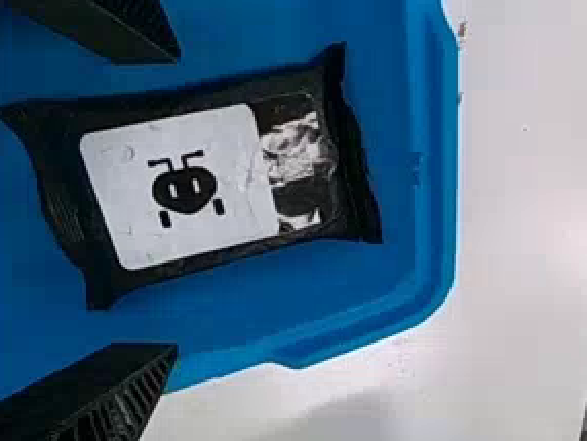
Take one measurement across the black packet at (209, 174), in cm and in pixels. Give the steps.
Physical size ≈ 13.2 cm
Edges: (44, 209), (359, 143)
Size in the image = √((359 − 44)² + (209 − 143)²) = 322 px
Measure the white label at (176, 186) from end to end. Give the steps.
Physical size ≈ 6.9 cm
Edges: (100, 204), (266, 165)
Size in the image = √((266 − 100)² + (204 − 165)²) = 171 px
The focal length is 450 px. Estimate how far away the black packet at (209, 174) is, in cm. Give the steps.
Distance from the camera = focal length × physical size / size in the image = 450 × 13.2 / 322 = 18.4 cm
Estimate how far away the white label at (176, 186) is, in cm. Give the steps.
Distance from the camera = focal length × physical size / size in the image = 450 × 6.9 / 171 = 18.2 cm
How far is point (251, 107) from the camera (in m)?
0.186
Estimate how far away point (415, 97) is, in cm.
15.6
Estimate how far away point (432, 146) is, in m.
0.164
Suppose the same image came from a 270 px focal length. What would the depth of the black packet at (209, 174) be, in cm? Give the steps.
Distance from the camera = focal length × physical size / size in the image = 270 × 13.2 / 322 = 11.1 cm
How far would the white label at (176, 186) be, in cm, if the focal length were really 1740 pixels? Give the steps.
Distance from the camera = focal length × physical size / size in the image = 1740 × 6.9 / 171 = 70.2 cm
